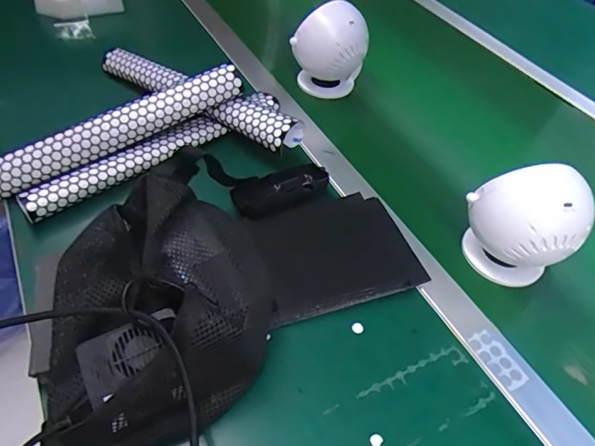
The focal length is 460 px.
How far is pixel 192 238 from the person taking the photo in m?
0.40

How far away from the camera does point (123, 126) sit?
514mm

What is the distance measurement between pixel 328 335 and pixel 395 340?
0.06 m

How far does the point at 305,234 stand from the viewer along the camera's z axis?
0.49 m

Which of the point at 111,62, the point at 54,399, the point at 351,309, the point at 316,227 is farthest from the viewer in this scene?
the point at 111,62

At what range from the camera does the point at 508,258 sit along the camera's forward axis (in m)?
0.44

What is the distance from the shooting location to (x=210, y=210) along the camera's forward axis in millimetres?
425

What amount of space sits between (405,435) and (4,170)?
0.47 metres

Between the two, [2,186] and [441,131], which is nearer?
[2,186]

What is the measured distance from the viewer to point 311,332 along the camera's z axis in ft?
1.39

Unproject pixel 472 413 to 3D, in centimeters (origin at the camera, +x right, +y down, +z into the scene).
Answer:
(14.7, 16.0, 38.6)

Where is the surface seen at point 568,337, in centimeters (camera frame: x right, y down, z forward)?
(72.3, 30.5, 122.5)

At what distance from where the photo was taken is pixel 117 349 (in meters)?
0.34

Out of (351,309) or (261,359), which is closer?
(261,359)

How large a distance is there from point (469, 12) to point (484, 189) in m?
0.77

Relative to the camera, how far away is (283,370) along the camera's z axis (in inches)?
15.63

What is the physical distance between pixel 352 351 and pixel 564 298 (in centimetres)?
105.9

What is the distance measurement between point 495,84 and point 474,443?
3.968 ft

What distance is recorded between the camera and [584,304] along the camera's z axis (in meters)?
1.22

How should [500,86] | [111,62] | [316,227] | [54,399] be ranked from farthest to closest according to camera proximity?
[500,86], [111,62], [316,227], [54,399]

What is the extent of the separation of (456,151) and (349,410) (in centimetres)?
119.5

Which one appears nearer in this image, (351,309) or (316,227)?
(351,309)

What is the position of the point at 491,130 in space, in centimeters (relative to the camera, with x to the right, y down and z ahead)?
(57.4, -27.3, 135.7)
